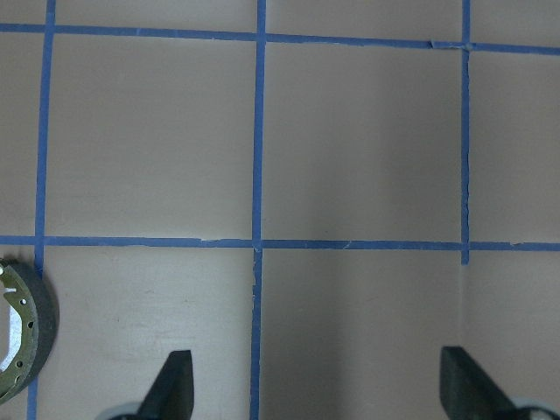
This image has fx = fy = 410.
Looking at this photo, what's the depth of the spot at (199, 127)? ~464 millimeters
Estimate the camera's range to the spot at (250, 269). ~460 millimeters
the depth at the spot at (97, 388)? ~444 millimeters
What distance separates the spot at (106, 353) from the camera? ~446 millimeters
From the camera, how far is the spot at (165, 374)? ~127 millimeters
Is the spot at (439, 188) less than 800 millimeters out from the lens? yes
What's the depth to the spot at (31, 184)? ~450 millimeters
